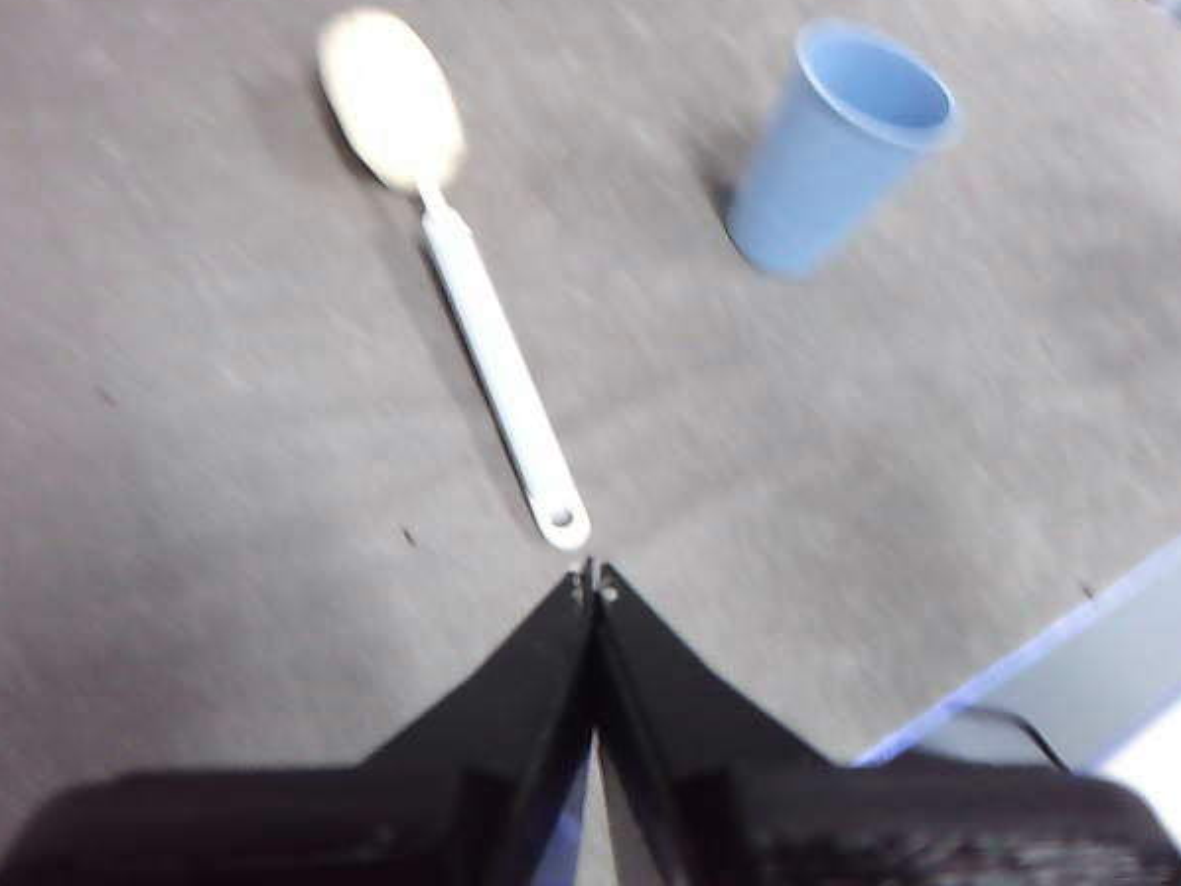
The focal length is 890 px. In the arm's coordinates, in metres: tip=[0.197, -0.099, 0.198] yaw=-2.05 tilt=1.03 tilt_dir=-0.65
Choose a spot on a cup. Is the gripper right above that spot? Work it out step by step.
Cup: at (838, 147)
Going straight down, the gripper lands at: (430, 863)
Offset right in the image ≈ 0.153 m
Offset up in the image ≈ 0.305 m
Image right, in the arm's axes = (cos(yaw), sin(yaw)) = (cos(-2.05), sin(-2.05)) = (-0.461, -0.887)
Image up, in the arm's axes = (-sin(yaw), cos(yaw)) = (0.887, -0.461)
Move = offset right * image right + offset up * image up = 0.153 * (-0.461, -0.887) + 0.305 * (0.887, -0.461) = (0.200, -0.276) m
Target = tip + move = (0.197, -0.099) + (0.200, -0.276) = (0.397, -0.375) m
Distance to move = sqrt(0.200^2 + (-0.276)^2) = 0.341 m
Lined up (within 0.02 m)? 0.341 >= 0.02, so no
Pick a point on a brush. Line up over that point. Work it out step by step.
Brush: at (464, 275)
Going straight down, the gripper lands at: (430, 863)
Offset right in the image ≈ -0.013 m (measured parallel to the ground, though from here the point appears right of the landing spot)
Offset up in the image ≈ 0.227 m
Image right, in the arm's axes = (cos(yaw), sin(yaw)) = (cos(-2.05), sin(-2.05)) = (-0.461, -0.887)
Image up, in the arm's axes = (-sin(yaw), cos(yaw)) = (0.887, -0.461)
Move = offset right * image right + offset up * image up = -0.013 * (-0.461, -0.887) + 0.227 * (0.887, -0.461) = (0.207, -0.093) m
Target = tip + move = (0.197, -0.099) + (0.207, -0.093) = (0.404, -0.192) m
Distance to move = sqrt(0.207^2 + (-0.093)^2) = 0.227 m
Lined up before the move (within 0.02 m)? 0.227 >= 0.02, so no
